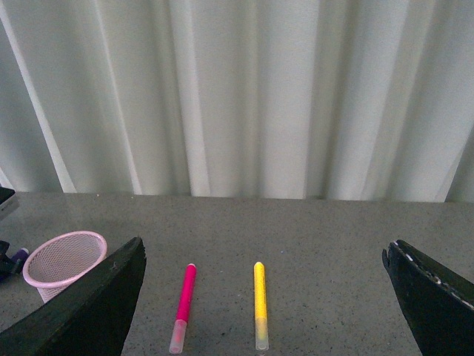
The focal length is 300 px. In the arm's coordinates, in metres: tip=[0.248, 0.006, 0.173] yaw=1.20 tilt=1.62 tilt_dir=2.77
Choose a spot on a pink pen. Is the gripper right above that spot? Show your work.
Pink pen: pixel (176, 344)
Spot straight below the gripper: below the image
Gap right in the image ≈ -0.086 m
Gap up in the image ≈ 0.142 m
Image right, in the arm's axes = (cos(yaw), sin(yaw)) = (cos(1.20), sin(1.20)) = (0.362, 0.932)
Image up, in the arm's axes = (-sin(yaw), cos(yaw)) = (-0.932, 0.362)
Move = gap right * image right + gap up * image up = -0.086 * (0.362, 0.932) + 0.142 * (-0.932, 0.362) = (-0.163, -0.029) m
Target = tip + move = (0.248, 0.006) + (-0.163, -0.029) = (0.085, -0.023) m
Length of the move = sqrt((-0.163)^2 + (-0.029)^2) = 0.166 m
Lined up (within 0.02 m)? 0.166 >= 0.02, so no
